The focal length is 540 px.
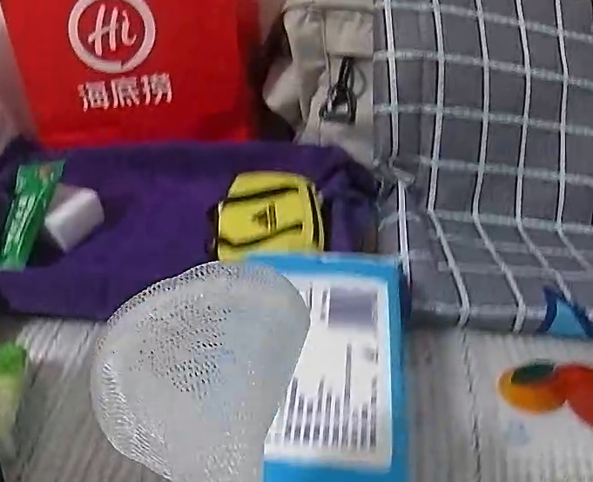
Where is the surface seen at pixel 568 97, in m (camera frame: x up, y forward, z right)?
(0.132, 0.408, 0.232)

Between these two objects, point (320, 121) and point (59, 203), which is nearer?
point (59, 203)

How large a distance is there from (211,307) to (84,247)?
1.142 feet

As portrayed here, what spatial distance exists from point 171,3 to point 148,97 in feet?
0.318

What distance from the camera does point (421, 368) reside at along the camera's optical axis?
30.9cm

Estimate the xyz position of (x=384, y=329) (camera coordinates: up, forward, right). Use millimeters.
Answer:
(-41, 256, 43)

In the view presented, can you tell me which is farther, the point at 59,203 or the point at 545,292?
the point at 59,203

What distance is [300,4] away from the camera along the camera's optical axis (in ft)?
1.486

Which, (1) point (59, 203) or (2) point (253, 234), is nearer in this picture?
(2) point (253, 234)

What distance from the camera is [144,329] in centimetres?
10.3

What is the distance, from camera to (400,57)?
1.293ft

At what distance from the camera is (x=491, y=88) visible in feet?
1.321

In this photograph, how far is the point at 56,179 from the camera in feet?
1.376

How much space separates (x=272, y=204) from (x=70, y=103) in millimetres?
259

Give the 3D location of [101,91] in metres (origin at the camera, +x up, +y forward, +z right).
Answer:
(0.152, 0.485, -0.181)

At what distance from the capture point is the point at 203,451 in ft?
0.302

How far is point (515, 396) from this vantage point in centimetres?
29.0

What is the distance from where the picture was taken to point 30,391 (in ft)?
0.964

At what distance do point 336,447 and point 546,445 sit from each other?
143 millimetres

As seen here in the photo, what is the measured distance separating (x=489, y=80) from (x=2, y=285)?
0.399m

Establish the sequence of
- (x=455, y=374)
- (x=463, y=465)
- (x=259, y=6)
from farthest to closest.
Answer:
(x=259, y=6)
(x=455, y=374)
(x=463, y=465)

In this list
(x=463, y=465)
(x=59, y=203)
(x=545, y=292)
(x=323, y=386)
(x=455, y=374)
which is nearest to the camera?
(x=323, y=386)

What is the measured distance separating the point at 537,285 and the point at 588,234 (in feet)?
0.431
